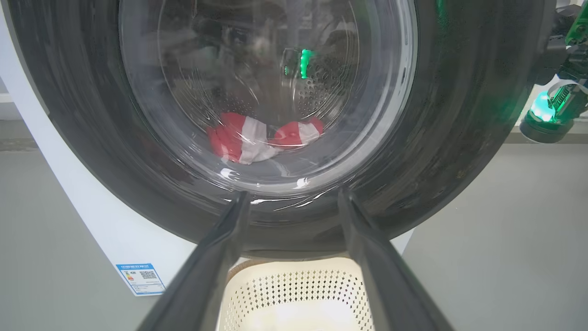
Subtracting the depth of the point at (66, 303) from that of the point at (536, 196) gives 43.2 centimetres.
Subtracting the depth of the point at (62, 176) from that of the point at (465, 243) gives 37.6 centimetres.
Subtracting the depth of the point at (101, 72) from that of the point at (205, 14) gives 4.6 centimetres.
The range from the camera to the point at (363, 114) is 33.1 centimetres.
